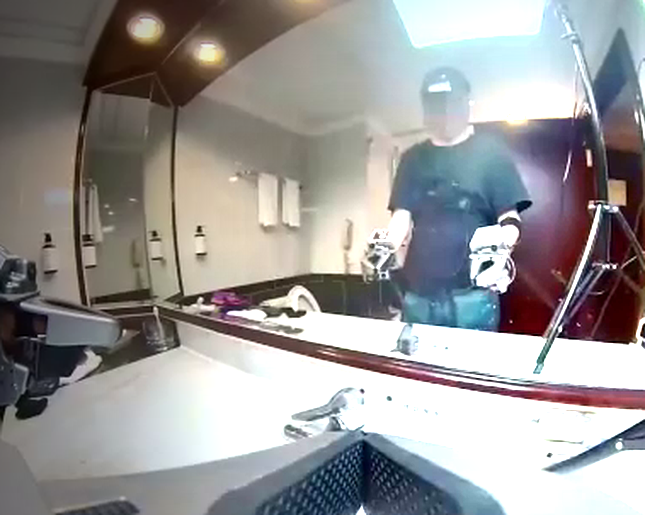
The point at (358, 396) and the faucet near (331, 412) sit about 4.5 centimeters from each other.
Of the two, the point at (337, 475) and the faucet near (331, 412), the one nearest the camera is the point at (337, 475).
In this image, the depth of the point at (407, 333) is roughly 52.4 centimeters.
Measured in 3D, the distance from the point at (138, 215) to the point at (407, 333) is 144.0 centimeters.
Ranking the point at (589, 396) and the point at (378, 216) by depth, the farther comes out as the point at (378, 216).
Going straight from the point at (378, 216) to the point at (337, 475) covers 211.1 centimeters.
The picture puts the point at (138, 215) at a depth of 127.3 centimeters.
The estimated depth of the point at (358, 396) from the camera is 31.7 centimeters.
